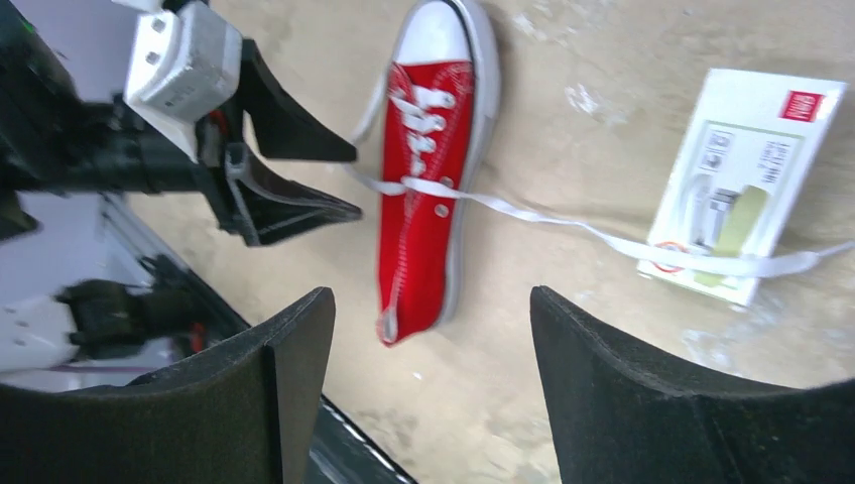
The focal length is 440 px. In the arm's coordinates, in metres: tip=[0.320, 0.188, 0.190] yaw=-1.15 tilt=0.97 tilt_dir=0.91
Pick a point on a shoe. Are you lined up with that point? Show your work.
Shoe: pixel (444, 85)
Where the gripper would land if lowered straight down: (584, 254)
Offset right in the image ≈ -0.082 m
Offset up in the image ≈ 0.113 m
Image right, in the arm's axes = (cos(yaw), sin(yaw)) = (cos(-1.15), sin(-1.15)) = (0.408, -0.913)
Image up, in the arm's axes = (-sin(yaw), cos(yaw)) = (0.913, 0.408)
Move = offset right × image right + offset up × image up = -0.082 × (0.408, -0.913) + 0.113 × (0.913, 0.408) = (0.070, 0.121) m
Goal = tip + move = (0.320, 0.188) + (0.070, 0.121) = (0.390, 0.309) m
Distance to move = √(0.070² + 0.121²) = 0.140 m
Lined up (within 0.02 m)? 0.140 ≥ 0.02, so no
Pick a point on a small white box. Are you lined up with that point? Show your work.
Small white box: pixel (764, 113)
Where the gripper would land if lowered straight down: (584, 254)
Offset right in the image ≈ 0.094 m
Offset up in the image ≈ 0.075 m
Image right, in the arm's axes = (cos(yaw), sin(yaw)) = (cos(-1.15), sin(-1.15)) = (0.408, -0.913)
Image up, in the arm's axes = (-sin(yaw), cos(yaw)) = (0.913, 0.408)
Move = offset right × image right + offset up × image up = 0.094 × (0.408, -0.913) + 0.075 × (0.913, 0.408) = (0.107, -0.055) m
Goal = tip + move = (0.320, 0.188) + (0.107, -0.055) = (0.427, 0.133) m
Distance to move = √(0.107² + (-0.055)²) = 0.120 m
Lined up (within 0.02 m)? 0.120 ≥ 0.02, so no
